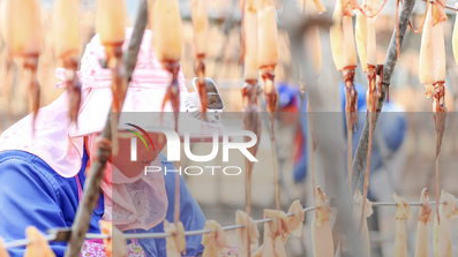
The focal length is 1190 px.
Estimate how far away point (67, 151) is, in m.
2.681
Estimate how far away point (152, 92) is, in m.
2.565
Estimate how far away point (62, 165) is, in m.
2.654
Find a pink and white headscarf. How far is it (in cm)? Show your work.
Location: (89, 126)
Edge pixels: (87, 45), (121, 229)
Apparent size = sqrt((121 - 87)^2 + (229 - 45)^2) = 187 px
True size: about 42.2 cm
Depth = focal length * true size / apparent size = 1190 * 42.2 / 187 = 268.5 cm
